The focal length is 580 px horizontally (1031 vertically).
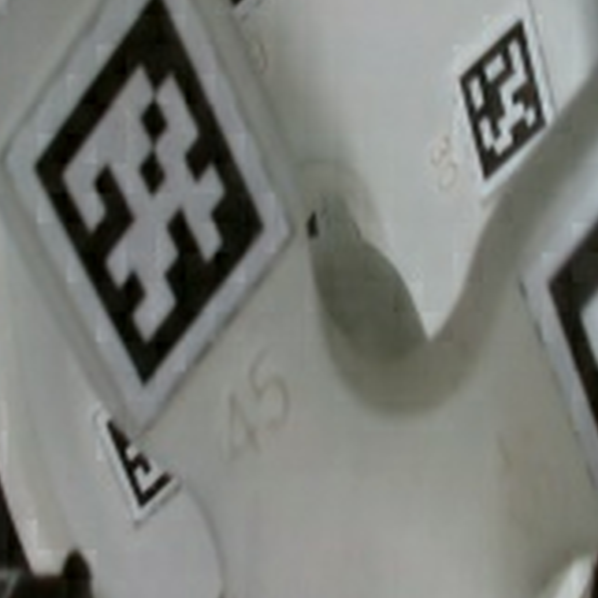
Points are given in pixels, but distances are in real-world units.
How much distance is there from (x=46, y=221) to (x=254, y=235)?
1.01 inches

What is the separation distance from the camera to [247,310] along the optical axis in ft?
0.246

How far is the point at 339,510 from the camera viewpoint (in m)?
0.079

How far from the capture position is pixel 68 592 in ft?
0.251

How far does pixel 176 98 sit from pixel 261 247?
14 mm

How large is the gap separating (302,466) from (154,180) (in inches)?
1.11

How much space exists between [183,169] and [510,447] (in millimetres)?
47

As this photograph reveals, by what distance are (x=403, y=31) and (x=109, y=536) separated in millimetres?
133

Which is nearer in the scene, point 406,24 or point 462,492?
point 462,492

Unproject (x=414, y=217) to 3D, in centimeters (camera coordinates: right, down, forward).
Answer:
(3.6, -1.4, 18.2)

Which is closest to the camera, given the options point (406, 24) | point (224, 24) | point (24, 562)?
point (224, 24)

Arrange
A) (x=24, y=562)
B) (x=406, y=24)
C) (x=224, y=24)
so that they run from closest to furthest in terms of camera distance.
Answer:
(x=224, y=24)
(x=406, y=24)
(x=24, y=562)

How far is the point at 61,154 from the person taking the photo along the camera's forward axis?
0.072m

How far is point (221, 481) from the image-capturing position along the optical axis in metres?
0.079

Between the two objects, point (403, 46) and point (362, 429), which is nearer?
point (362, 429)

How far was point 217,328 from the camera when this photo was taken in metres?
0.075

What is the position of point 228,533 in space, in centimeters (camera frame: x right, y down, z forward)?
(-1.0, 1.8, 8.0)

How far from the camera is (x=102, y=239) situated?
7.4cm

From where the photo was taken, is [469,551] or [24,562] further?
[24,562]

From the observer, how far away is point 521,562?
0.080 m

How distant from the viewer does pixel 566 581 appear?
190 mm

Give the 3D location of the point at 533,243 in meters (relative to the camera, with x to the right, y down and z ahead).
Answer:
(0.030, -0.004, 0.074)
